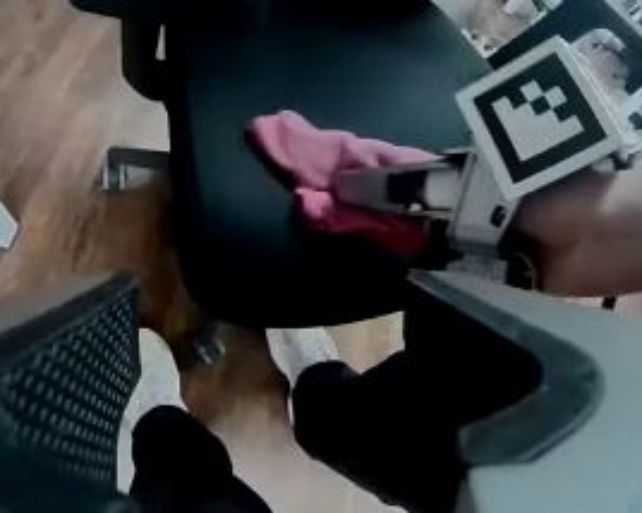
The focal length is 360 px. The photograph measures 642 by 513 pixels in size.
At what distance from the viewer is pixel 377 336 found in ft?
2.945

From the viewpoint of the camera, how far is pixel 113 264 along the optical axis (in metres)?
0.652

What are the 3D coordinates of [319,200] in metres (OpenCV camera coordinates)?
(0.000, -0.041, 0.275)

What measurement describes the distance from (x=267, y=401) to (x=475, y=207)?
65.3 cm

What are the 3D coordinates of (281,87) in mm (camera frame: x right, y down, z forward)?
(-36, -158, 317)

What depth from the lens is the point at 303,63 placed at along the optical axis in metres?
0.343

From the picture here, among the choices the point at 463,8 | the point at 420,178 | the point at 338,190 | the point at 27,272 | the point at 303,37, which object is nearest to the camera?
the point at 420,178

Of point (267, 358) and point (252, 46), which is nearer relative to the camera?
point (252, 46)

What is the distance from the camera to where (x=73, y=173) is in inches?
25.32

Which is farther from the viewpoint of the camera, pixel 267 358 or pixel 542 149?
pixel 267 358

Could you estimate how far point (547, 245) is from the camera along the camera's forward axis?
185 mm

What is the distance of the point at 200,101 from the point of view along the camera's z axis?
26.9 cm

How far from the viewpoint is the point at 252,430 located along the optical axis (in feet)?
2.339

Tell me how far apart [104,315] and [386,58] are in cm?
44.1

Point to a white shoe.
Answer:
(149, 382)

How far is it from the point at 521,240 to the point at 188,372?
63.9cm

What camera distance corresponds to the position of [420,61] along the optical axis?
43.2 cm

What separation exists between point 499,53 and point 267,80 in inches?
16.55
